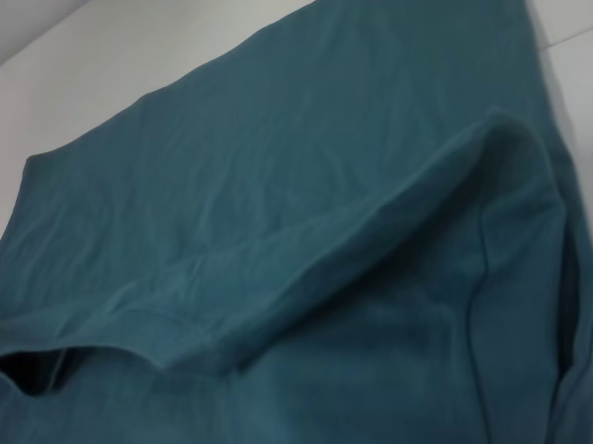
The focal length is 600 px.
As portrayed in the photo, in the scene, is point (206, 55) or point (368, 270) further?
point (206, 55)

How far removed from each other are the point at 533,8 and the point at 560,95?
0.08 meters

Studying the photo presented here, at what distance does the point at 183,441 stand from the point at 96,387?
0.10 m

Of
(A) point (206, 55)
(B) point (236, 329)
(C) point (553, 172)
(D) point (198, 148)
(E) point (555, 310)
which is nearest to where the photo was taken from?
(E) point (555, 310)

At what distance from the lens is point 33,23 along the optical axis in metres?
1.04

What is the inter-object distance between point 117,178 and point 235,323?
265mm

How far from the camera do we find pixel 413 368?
256mm

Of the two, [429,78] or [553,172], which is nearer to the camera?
[553,172]

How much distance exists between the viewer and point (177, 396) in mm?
334

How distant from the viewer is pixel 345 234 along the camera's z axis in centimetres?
31.4

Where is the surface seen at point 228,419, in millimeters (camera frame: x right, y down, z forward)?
(-34, 100, 303)

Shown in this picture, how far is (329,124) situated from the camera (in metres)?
0.41

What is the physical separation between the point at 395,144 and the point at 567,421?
18.6 cm

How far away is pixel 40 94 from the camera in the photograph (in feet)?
2.80

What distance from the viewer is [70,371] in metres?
0.41

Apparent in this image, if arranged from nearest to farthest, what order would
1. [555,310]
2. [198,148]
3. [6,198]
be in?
[555,310]
[198,148]
[6,198]

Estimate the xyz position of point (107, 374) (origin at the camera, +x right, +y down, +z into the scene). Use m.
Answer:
(-0.120, 0.097, 0.383)

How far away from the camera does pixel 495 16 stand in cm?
37.1

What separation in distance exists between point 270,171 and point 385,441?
0.705ft

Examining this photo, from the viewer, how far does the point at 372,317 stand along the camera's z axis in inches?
11.07

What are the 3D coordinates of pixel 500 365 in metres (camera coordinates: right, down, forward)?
(0.079, 0.056, 0.235)

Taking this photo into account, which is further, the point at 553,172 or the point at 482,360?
the point at 553,172

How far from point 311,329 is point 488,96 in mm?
161
